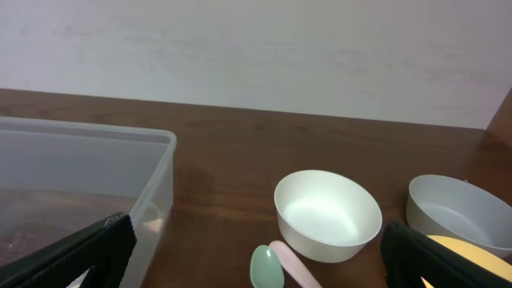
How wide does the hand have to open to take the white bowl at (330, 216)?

About 117 millimetres, judging by the image.

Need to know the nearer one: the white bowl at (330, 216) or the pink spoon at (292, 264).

The pink spoon, I think.

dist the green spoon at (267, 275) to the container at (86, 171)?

My estimate is 254 millimetres.

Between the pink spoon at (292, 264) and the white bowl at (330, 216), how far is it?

Somewhere around 96 millimetres.

